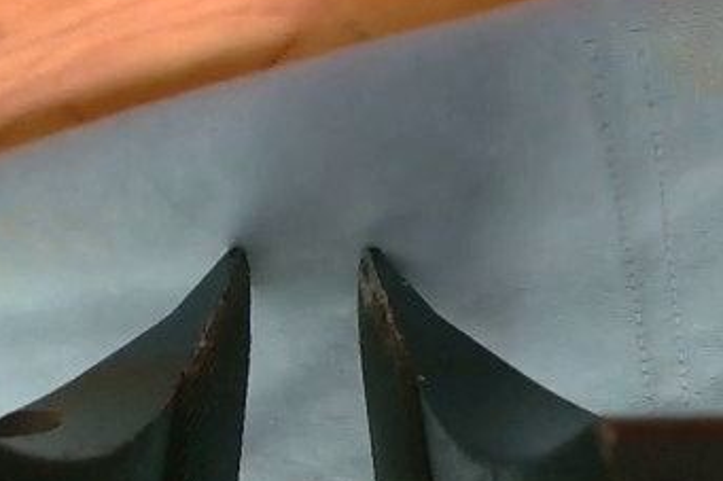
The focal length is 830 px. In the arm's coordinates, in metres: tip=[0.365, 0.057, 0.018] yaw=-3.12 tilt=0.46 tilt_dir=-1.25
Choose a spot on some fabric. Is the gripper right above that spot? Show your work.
Fabric: pixel (558, 159)
Where the gripper would land: (308, 269)
Error right in the image ≈ 0.042 m
Error up in the image ≈ 0.026 m
Image right, in the arm's axes = (cos(yaw), sin(yaw)) = (cos(-3.12), sin(-3.12)) = (-1.000, -0.022)
Image up, in the arm's axes = (-sin(yaw), cos(yaw)) = (0.022, -1.000)
Move = error right × image right + error up × image up = 0.042 × (-1.000, -0.022) + 0.026 × (0.022, -1.000) = (-0.041, -0.027) m
New position = tip + move = (0.365, 0.057) + (-0.041, -0.027) = (0.324, 0.030) m
Length of the move = √((-0.041)² + (-0.027)²) = 0.049 m
Lined up (within 0.02 m)? 0.049 ≥ 0.02, so no
